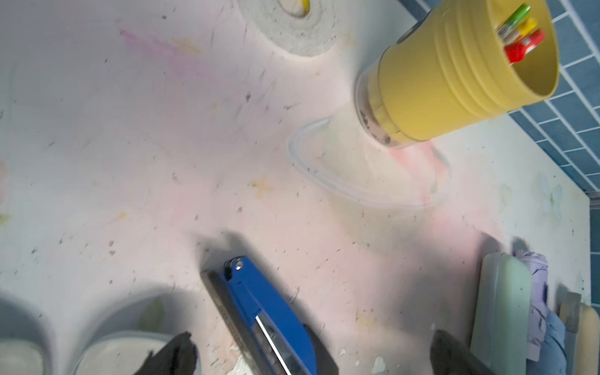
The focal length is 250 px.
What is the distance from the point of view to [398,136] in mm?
293

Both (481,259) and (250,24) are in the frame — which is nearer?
(250,24)

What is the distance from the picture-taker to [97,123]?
202mm

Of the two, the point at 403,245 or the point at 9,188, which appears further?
the point at 403,245

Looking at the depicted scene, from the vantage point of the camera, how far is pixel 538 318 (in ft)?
1.275

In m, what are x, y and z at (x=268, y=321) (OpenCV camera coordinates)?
(-0.025, 0.104, 0.210)

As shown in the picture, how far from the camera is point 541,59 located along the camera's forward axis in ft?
0.747

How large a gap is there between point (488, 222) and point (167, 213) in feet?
1.563

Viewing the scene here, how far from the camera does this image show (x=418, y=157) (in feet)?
1.171

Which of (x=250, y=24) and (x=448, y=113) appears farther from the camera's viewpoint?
(x=250, y=24)

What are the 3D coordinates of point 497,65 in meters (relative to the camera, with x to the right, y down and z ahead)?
(0.145, -0.083, 0.180)

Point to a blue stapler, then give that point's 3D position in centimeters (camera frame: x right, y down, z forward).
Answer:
(270, 320), at (-2.4, 10.3, 21.1)

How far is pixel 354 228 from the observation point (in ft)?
0.960

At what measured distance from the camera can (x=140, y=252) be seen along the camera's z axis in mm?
202

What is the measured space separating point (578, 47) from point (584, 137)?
0.770 ft

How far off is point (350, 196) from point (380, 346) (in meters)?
0.165

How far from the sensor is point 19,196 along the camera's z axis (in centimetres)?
17.8

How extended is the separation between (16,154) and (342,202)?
0.874ft
